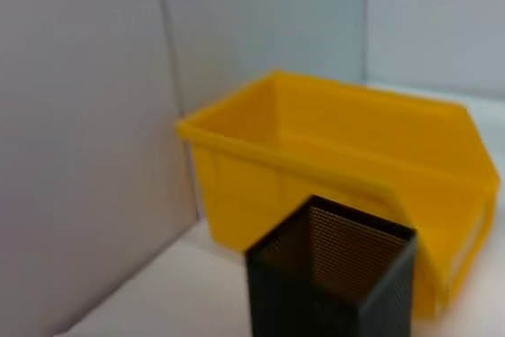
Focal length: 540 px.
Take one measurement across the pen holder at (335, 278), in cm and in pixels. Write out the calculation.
Physical size ≈ 9.3 cm
Edge pixels: (247, 266), (413, 266)
Size in pixels = 413 − 247 = 166 px
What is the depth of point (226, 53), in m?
0.500
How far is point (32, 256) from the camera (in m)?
0.362
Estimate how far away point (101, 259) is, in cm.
41.3
